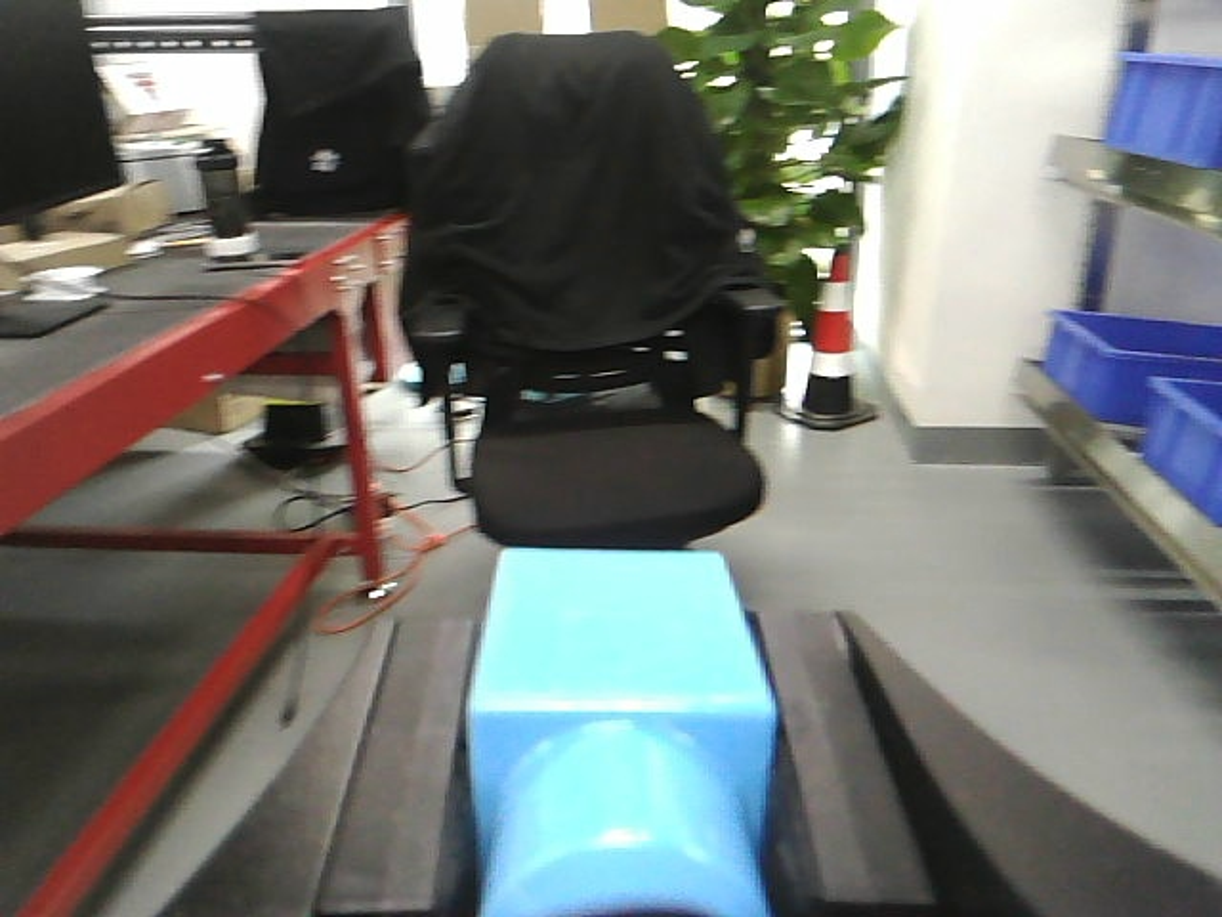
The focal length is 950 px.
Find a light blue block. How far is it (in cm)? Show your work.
Pixel: (621, 711)
Opposite edges: (468, 732), (774, 732)
Apparent span = 774 - 468 = 306 px
Real span ≈ 2.9 cm
Distance = focal length × real span / apparent span = 950 × 2.9 / 306 = 9.0 cm
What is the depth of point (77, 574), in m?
2.17
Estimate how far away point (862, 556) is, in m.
2.12
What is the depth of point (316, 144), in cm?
208.1
